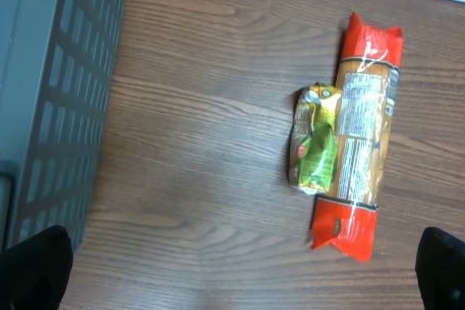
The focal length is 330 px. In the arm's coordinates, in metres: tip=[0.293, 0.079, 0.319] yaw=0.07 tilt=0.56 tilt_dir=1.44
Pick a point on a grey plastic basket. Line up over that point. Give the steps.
Grey plastic basket: at (17, 21)
Where the gripper would land: (206, 178)
Gap right in the image ≈ -0.108 m
Gap up in the image ≈ 0.096 m
Image right, in the arm's axes = (cos(yaw), sin(yaw)) = (cos(0.07), sin(0.07)) = (0.998, 0.070)
Image up, in the arm's axes = (-sin(yaw), cos(yaw)) = (-0.070, 0.998)
Move = gap right × image right + gap up × image up = -0.108 × (0.998, 0.070) + 0.096 × (-0.070, 0.998) = (-0.115, 0.088) m
Target = tip + move = (0.293, 0.079) + (-0.115, 0.088) = (0.178, 0.167) m
Length of the move = √((-0.115)² + 0.088²) = 0.145 m
Lined up to begin with (within 0.02 m)? 0.145 ≥ 0.02, so no
